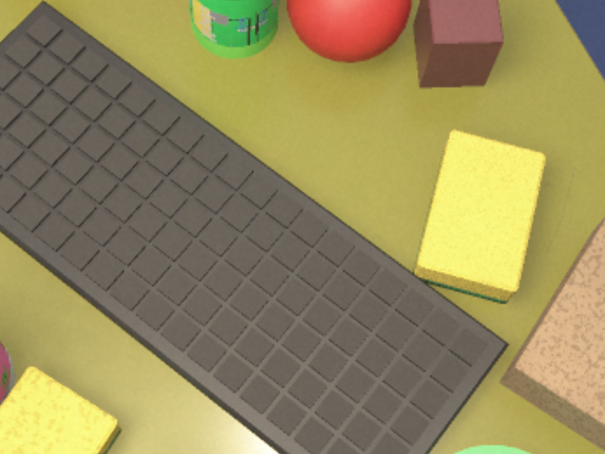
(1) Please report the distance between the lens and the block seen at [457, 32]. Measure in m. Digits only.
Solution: 0.666
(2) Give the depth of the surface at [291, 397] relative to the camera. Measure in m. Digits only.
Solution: 0.630
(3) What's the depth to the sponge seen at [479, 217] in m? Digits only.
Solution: 0.658
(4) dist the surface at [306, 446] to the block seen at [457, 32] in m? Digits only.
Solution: 0.255
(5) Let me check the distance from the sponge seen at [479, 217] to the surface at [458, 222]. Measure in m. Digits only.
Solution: 0.013
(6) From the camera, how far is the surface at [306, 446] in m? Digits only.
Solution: 0.618
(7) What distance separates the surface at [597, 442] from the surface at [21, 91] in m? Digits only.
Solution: 0.395
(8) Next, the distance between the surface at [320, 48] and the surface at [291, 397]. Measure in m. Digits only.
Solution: 0.211
